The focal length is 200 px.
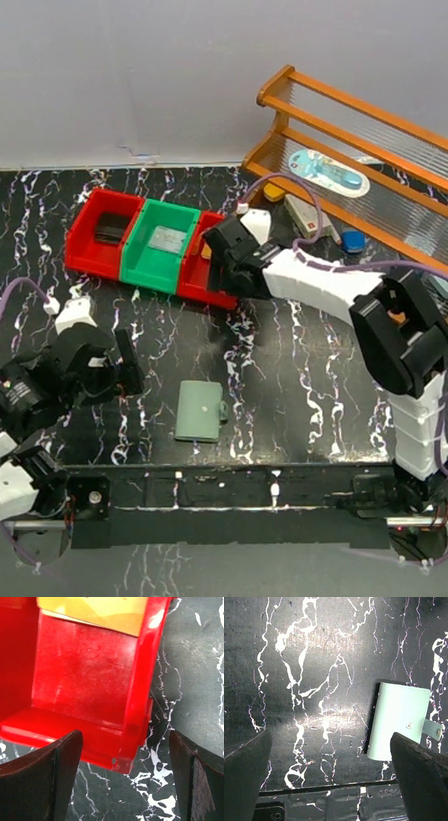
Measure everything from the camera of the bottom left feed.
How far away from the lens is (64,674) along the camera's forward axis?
7.41 inches

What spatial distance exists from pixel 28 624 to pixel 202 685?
154mm

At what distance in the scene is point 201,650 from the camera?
15.7 centimetres

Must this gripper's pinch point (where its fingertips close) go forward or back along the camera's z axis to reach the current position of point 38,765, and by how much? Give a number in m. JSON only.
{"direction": "back", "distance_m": 0.061}

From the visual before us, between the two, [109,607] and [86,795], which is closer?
[109,607]

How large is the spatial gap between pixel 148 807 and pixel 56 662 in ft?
0.550

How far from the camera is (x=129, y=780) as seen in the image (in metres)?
0.200

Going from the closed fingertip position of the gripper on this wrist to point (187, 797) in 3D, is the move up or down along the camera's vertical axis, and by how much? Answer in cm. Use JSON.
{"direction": "down", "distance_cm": 2.5}

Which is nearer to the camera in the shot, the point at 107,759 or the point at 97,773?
the point at 107,759

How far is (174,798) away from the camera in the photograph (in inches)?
7.59

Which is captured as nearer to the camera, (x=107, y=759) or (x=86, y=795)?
(x=107, y=759)

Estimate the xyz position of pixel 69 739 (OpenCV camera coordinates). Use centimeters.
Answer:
(-2.5, 1.8, 12.6)

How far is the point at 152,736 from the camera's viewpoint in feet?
0.604

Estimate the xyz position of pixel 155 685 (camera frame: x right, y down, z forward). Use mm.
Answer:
(38, -20, 173)

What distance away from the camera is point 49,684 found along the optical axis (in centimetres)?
19.4

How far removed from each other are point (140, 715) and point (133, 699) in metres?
0.011

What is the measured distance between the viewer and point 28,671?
189 mm

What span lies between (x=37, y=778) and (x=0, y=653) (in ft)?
0.377

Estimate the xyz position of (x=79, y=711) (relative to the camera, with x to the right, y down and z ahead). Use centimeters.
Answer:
(-2.9, 0.2, 19.2)

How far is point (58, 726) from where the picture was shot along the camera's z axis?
0.175 meters

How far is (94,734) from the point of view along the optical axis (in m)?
0.172

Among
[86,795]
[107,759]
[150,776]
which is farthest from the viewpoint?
[86,795]

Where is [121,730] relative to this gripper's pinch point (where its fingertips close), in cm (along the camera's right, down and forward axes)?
(-0.1, 0.0, 3.5)

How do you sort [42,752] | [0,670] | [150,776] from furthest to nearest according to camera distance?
[150,776], [0,670], [42,752]

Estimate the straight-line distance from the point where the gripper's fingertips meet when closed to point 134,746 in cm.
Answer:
2.0

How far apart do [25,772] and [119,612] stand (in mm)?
123

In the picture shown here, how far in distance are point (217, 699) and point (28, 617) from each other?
0.171 metres
